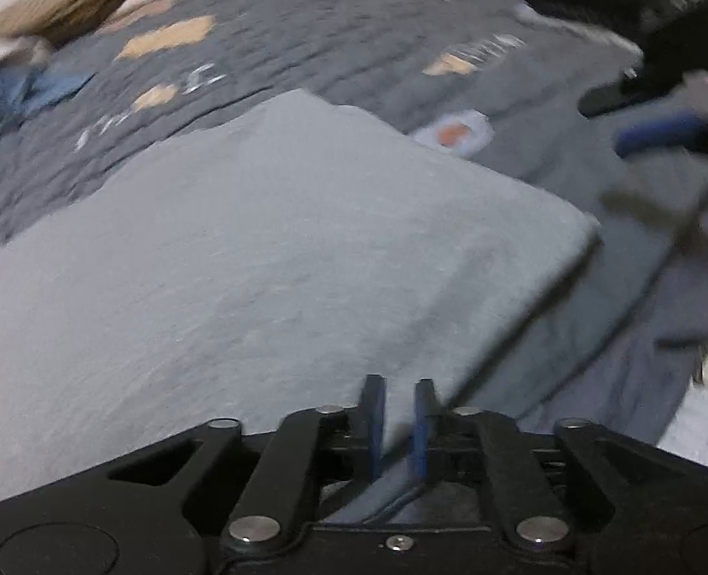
larger camera distance the tan garment at (78, 0) or the grey quilt at (321, 39): tan garment
larger camera distance point (578, 382) or the light grey folded garment at (256, 243): light grey folded garment at (256, 243)
larger camera distance point (194, 57) or the slate-blue cloth at (650, 309): point (194, 57)
